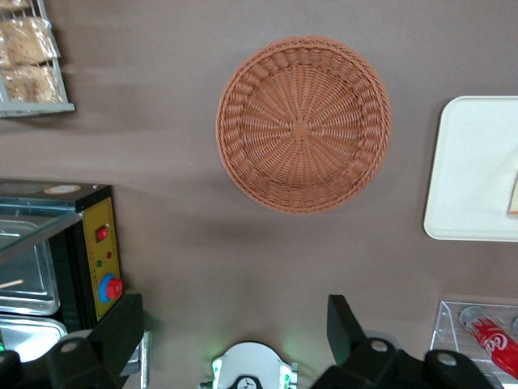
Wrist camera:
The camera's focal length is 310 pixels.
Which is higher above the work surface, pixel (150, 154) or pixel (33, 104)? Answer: pixel (33, 104)
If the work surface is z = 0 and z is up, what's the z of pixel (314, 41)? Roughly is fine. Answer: roughly 60 mm
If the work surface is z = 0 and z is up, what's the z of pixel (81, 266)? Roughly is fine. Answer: roughly 124 mm
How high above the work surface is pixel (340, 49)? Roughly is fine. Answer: roughly 59 mm
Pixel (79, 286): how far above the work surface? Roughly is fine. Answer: roughly 130 mm
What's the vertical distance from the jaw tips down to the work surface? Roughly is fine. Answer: roughly 459 mm
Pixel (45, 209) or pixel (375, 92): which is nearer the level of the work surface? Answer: pixel (375, 92)
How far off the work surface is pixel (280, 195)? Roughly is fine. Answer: roughly 31 mm
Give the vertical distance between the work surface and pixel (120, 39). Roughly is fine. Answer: roughly 0 mm
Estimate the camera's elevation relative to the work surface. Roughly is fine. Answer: roughly 598 mm
